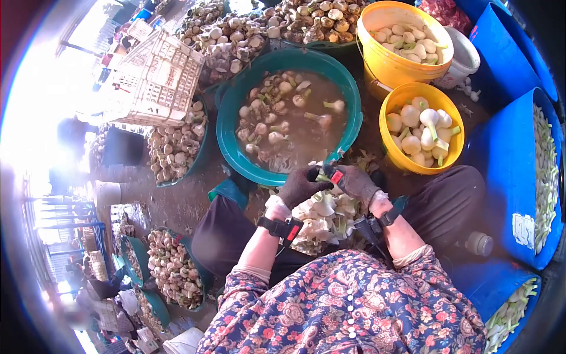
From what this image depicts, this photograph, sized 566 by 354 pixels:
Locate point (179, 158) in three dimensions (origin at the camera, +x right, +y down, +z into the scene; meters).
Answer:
(-0.531, -0.108, 0.700)

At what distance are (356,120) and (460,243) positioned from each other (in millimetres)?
639

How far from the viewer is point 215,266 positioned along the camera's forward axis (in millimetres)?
424

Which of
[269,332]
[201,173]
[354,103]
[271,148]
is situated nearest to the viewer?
[269,332]

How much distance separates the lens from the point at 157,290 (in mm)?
1273

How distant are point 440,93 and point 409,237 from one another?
44.1 cm

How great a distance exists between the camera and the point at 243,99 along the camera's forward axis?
0.711m

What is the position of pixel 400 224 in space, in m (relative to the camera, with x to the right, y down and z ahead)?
(0.214, 0.087, 0.322)

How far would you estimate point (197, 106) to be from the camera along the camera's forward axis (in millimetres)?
711

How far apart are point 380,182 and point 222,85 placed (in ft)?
2.423

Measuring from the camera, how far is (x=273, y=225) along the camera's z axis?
14.46 inches

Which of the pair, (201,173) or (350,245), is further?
(201,173)

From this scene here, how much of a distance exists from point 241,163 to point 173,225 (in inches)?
31.50

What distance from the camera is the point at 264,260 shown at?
35.8 centimetres

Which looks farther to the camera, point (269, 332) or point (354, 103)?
point (354, 103)

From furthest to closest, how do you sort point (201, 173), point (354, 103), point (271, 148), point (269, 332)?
point (201, 173)
point (271, 148)
point (354, 103)
point (269, 332)

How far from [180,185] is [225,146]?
1.855 ft

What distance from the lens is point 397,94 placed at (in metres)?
0.425

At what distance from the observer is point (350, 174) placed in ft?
1.257

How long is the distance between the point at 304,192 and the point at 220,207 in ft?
0.969

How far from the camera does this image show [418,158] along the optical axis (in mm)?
428

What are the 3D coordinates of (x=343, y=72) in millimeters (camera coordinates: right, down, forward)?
(165, -380, 533)
